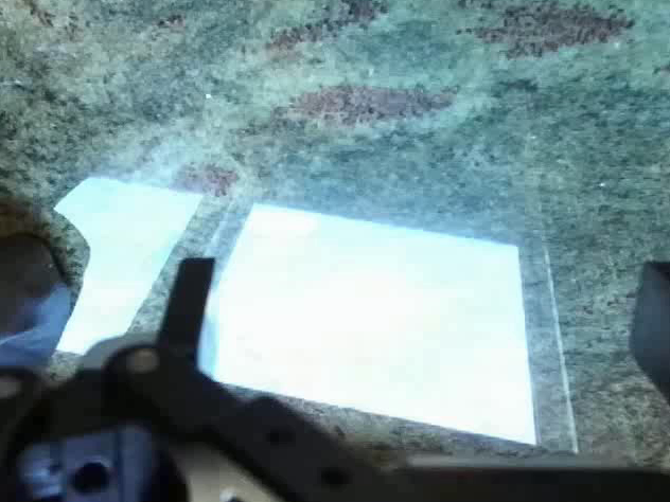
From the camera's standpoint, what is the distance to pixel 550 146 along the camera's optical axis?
397 millimetres

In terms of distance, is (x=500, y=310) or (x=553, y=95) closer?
(x=553, y=95)

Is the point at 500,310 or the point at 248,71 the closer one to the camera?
the point at 248,71

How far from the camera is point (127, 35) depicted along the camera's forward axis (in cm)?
39.9

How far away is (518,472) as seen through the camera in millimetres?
99

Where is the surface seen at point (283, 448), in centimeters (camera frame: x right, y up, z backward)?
(-0.6, -2.3, -9.1)

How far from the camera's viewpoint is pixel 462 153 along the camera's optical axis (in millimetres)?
407

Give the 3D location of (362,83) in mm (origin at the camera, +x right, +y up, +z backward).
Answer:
(13, 86, -393)

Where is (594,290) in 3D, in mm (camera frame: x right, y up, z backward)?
(142, -21, -442)

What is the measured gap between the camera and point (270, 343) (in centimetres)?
50.6

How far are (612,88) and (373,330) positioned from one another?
19.9 cm

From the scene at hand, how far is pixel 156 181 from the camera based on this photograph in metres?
0.45

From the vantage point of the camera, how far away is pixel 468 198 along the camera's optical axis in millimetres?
422

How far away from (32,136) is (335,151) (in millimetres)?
181

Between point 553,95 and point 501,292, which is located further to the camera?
point 501,292

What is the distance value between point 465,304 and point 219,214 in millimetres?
153

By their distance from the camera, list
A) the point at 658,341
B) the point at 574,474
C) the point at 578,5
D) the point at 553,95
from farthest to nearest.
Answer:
the point at 553,95 > the point at 578,5 > the point at 658,341 > the point at 574,474

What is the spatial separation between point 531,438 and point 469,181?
19.2 cm

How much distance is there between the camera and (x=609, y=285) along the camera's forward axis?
43.9 cm

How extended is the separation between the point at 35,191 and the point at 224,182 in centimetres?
12.4

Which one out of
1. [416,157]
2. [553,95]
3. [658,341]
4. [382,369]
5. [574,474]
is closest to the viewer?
[574,474]

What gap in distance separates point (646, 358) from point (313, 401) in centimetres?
38.5

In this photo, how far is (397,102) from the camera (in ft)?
1.30
